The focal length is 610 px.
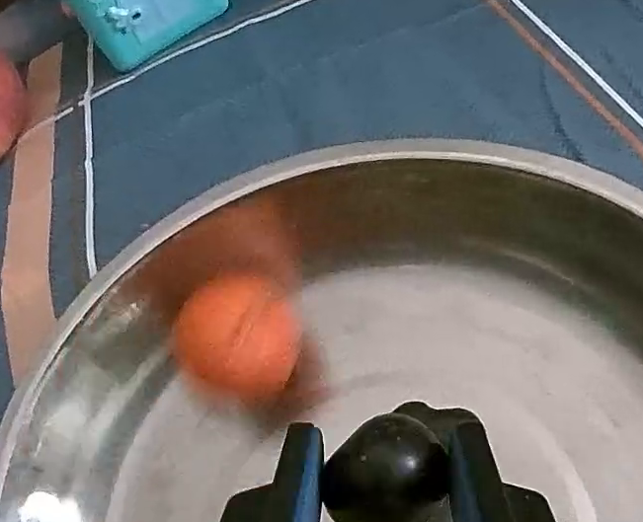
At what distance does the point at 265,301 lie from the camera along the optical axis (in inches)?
6.22

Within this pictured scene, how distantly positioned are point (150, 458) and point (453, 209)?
0.395ft

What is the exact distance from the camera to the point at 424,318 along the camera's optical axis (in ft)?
0.584

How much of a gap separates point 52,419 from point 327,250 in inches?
3.98

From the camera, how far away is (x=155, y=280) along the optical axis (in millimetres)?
183

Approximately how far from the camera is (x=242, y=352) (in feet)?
0.495

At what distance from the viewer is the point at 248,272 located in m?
0.188

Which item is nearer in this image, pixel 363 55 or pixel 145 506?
pixel 145 506

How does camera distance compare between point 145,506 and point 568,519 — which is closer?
point 568,519

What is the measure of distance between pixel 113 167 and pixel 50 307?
0.220 ft

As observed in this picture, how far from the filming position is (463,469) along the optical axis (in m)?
0.102

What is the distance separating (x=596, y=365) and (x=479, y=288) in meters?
0.041

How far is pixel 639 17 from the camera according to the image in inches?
8.72

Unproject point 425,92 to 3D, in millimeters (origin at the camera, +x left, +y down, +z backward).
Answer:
(-39, -65, -225)

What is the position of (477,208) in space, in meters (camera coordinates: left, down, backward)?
(-0.045, -0.015, -0.170)

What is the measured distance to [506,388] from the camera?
0.162 m

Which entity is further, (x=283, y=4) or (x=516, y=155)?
(x=283, y=4)

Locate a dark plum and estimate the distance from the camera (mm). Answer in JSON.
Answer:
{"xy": [381, 477], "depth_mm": 108}
